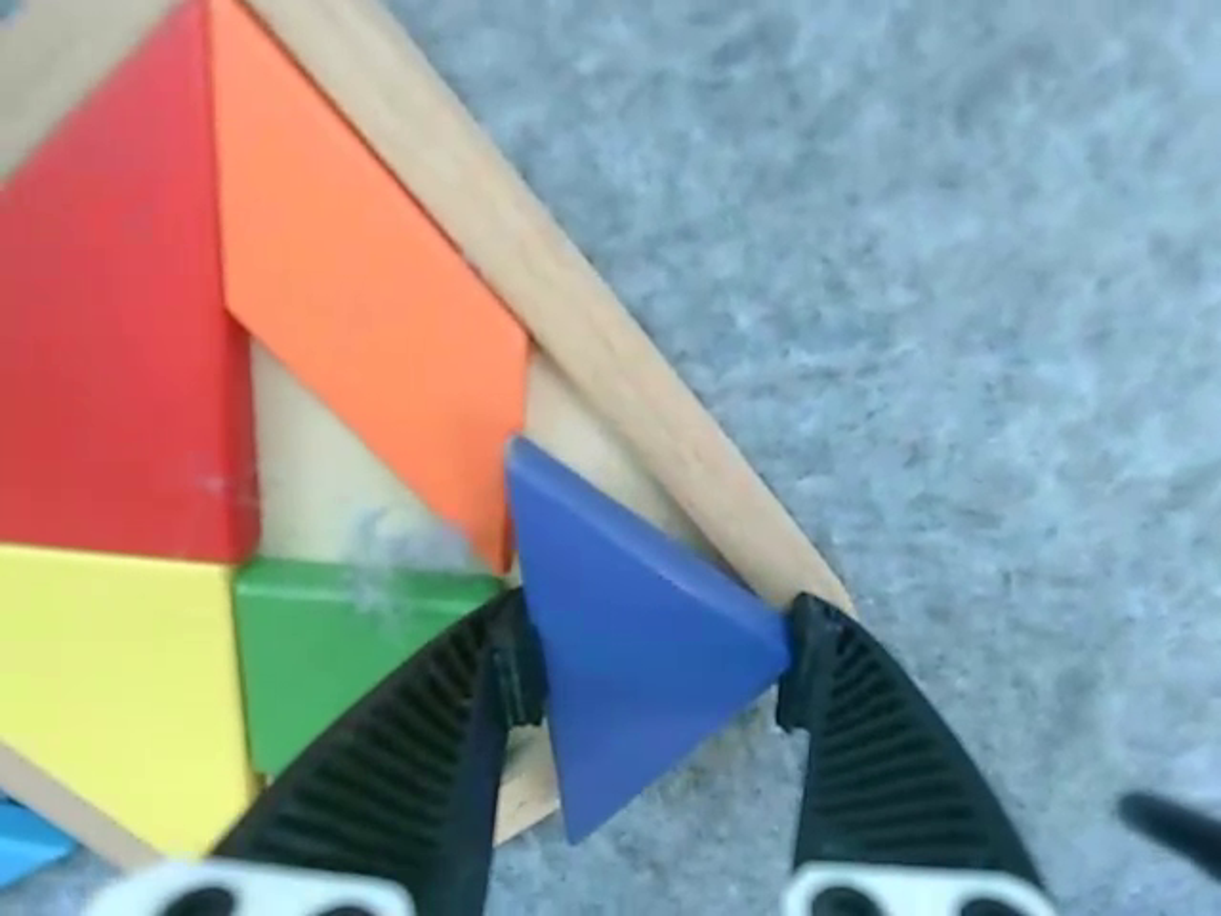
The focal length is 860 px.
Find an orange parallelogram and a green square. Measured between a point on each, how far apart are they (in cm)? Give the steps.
Orange parallelogram: pixel (363, 308), depth ≈ 10.2 cm
Green square: pixel (334, 647), depth ≈ 12.2 cm
Gap in the image plane ≈ 4.6 cm
Depth gap = 12.2 - 10.2 = 2.0 cm
Total distance = sqrt(gap in the image plane^2 + depth gap^2) = sqrt(4.6^2 + 2.0^2) = 5.0 cm
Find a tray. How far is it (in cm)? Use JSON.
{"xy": [632, 411], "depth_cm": 10.9}
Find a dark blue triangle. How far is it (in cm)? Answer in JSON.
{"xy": [632, 640], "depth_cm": 10.8}
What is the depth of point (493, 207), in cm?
9.8
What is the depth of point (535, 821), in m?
0.14
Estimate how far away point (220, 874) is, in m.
0.07
